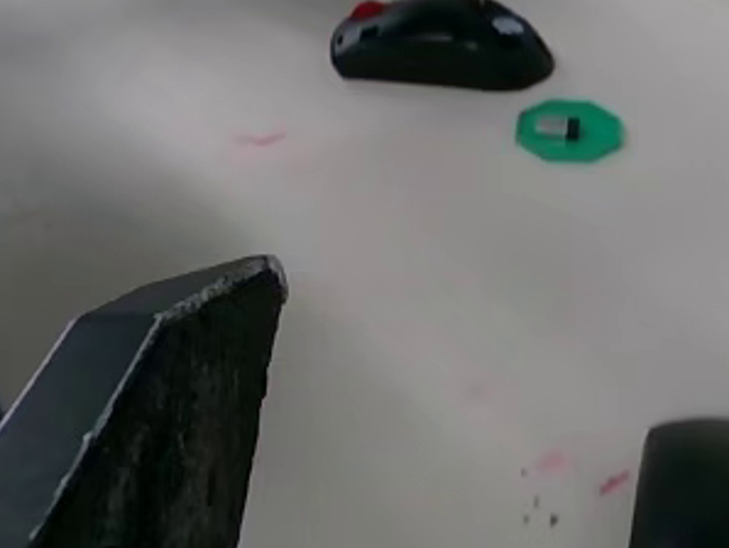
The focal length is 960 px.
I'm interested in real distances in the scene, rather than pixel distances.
I'm wondering how far pixel (x=683, y=473) is from pixel (x=365, y=287).
approximately 13.6 cm
What distance is there between pixel (x=228, y=221) and pixel (x=250, y=84)?
approximately 10.7 cm
Camera distance of pixel (x=329, y=59)?
approximately 47.3 cm
Need to know the nearer one: pixel (x=365, y=287) or pixel (x=84, y=488).
pixel (x=84, y=488)
Depth of pixel (x=250, y=84) minus depth of pixel (x=683, y=473)?
approximately 21.5 cm
